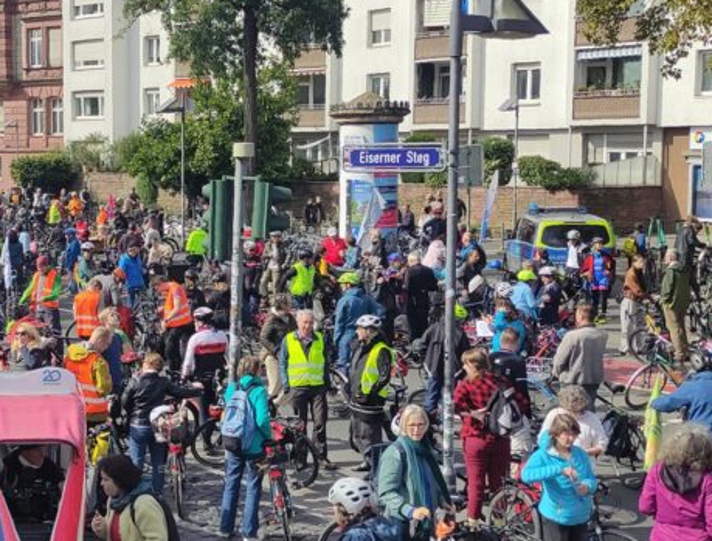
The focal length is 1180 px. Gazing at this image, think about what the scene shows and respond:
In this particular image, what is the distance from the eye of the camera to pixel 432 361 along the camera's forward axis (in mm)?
12578

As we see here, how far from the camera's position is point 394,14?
1919 inches

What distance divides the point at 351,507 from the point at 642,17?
13640 mm

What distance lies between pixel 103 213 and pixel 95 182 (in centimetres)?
1647

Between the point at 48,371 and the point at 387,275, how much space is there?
40.9ft

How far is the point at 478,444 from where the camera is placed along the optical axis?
34.8ft

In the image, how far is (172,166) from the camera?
4243cm

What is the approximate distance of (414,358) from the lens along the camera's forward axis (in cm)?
1653

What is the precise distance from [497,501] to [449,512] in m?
1.54

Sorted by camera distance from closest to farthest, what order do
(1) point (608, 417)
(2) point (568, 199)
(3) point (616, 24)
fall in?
(1) point (608, 417), (3) point (616, 24), (2) point (568, 199)

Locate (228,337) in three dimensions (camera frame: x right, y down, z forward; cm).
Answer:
(-146, 76, 1346)

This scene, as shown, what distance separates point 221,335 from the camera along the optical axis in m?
13.7

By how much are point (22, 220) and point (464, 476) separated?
76.5ft

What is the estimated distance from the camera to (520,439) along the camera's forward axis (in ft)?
38.3

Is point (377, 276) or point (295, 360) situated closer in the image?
point (295, 360)

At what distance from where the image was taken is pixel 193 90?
139ft

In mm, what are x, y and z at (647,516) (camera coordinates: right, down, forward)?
(2710, 2320, 11709)

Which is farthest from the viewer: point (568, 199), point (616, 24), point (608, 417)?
point (568, 199)

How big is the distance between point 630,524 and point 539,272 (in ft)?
31.0

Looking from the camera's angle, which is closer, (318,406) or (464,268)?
(318,406)

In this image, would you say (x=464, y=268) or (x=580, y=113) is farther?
(x=580, y=113)

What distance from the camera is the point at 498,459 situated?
10738 millimetres

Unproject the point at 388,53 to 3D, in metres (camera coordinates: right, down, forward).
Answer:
(1.30, -8.98, 49.16)
